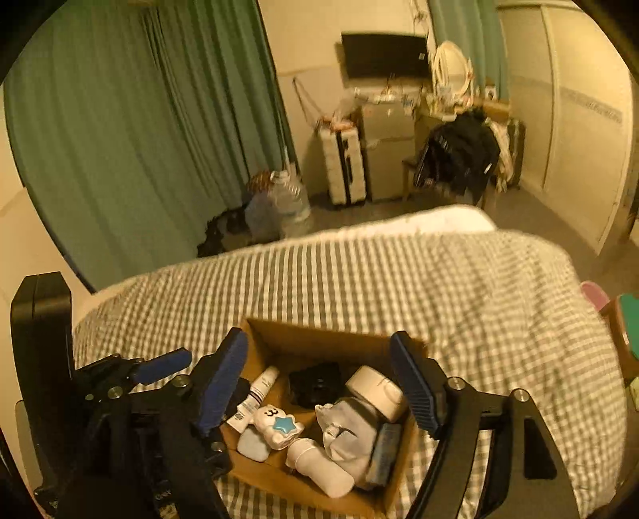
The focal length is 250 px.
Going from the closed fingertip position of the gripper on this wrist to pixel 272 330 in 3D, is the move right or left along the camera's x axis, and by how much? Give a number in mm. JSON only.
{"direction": "left", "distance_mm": 60}

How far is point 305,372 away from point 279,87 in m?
2.097

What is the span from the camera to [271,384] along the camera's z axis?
1.038ft

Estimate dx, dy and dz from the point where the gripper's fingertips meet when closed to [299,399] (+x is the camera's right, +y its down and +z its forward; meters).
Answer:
(-0.027, 0.135, 0.161)

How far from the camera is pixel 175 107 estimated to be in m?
1.504

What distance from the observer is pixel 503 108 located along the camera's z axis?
4.177 ft

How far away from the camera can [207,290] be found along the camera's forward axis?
47.7cm

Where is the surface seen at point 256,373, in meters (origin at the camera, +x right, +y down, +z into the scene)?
(-0.089, 0.150, 0.319)

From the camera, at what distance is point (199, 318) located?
17.12 inches

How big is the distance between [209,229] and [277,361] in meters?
1.944

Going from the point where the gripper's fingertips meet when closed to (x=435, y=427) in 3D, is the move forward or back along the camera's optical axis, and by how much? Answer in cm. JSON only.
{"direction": "back", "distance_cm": 6.3}

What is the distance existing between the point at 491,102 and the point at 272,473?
248.3 centimetres

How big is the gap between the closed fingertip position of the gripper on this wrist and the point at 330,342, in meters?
0.158

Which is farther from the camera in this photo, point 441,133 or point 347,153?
point 347,153

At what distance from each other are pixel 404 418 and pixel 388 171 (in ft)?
6.070

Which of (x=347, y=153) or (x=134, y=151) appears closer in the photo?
(x=134, y=151)

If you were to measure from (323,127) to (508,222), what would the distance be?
62.32 inches

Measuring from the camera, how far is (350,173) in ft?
5.685

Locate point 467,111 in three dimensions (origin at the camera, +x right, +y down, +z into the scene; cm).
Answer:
(80.1, -84.5, 95.4)

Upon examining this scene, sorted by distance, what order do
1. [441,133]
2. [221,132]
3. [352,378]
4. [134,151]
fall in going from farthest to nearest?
[221,132], [134,151], [441,133], [352,378]

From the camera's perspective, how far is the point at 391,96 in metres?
1.532

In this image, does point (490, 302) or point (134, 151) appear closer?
point (490, 302)

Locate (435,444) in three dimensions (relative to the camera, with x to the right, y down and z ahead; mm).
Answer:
(144, 218, 221)

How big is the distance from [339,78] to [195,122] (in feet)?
4.199

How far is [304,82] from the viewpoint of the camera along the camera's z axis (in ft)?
5.197

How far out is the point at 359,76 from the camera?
5.066 feet

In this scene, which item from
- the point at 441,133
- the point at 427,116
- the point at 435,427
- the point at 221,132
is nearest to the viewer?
the point at 435,427
